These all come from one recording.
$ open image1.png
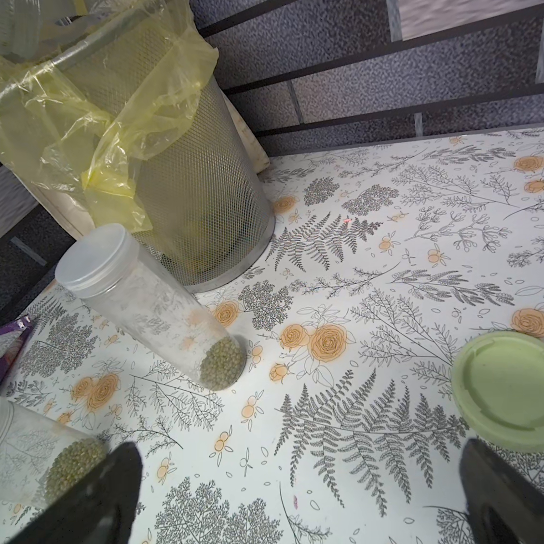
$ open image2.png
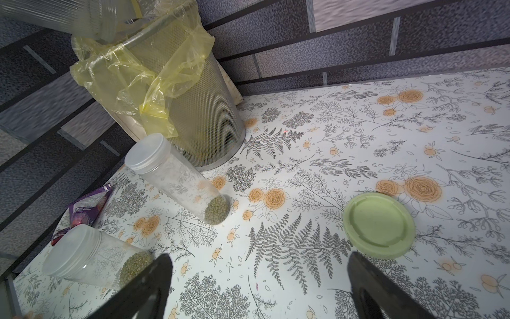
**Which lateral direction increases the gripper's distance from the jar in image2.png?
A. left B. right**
B.

